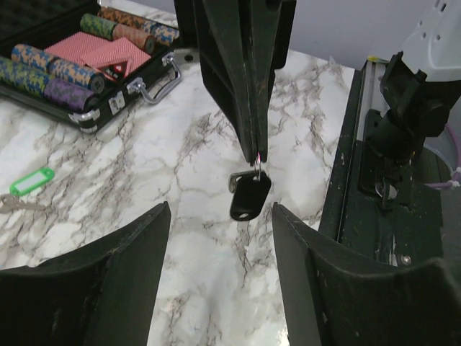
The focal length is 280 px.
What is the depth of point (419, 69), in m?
0.316
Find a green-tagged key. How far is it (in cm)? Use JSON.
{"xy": [40, 176], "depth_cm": 34.0}
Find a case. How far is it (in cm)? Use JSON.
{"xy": [36, 23], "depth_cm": 48.6}
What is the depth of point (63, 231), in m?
0.302
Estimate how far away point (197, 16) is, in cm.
16.1
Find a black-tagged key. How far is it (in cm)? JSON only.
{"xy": [253, 187], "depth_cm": 17.4}
